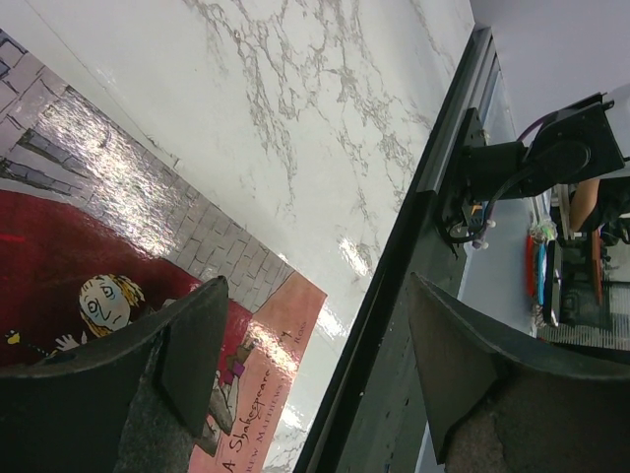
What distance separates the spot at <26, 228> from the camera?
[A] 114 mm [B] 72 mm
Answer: A
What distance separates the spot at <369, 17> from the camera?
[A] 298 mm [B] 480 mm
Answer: A
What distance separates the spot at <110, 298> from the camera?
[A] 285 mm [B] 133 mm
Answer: B
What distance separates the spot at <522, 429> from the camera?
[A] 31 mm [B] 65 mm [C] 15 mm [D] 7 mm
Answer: B
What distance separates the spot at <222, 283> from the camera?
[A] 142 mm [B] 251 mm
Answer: A
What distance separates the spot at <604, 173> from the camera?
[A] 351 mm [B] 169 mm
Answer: A
